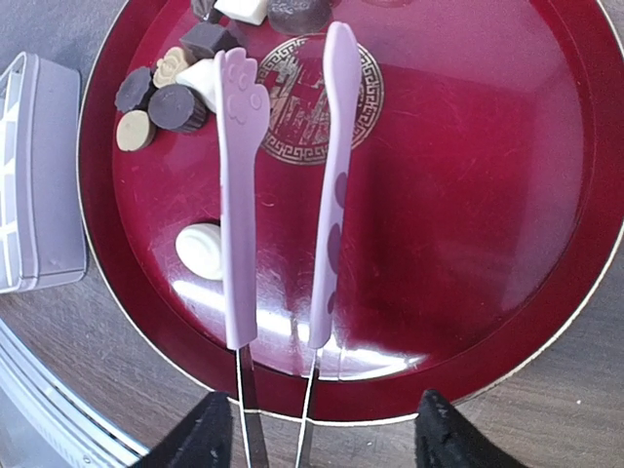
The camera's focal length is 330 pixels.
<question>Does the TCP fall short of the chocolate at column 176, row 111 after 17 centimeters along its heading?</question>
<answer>no</answer>
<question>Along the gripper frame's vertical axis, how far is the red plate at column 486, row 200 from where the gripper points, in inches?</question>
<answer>up: 1.8</answer>
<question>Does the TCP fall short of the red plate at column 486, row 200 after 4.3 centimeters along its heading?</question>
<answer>yes</answer>
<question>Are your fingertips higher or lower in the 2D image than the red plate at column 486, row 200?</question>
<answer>lower</answer>
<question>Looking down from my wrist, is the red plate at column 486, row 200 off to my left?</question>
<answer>no</answer>
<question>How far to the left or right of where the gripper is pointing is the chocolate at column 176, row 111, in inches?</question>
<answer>left: 2.9</answer>
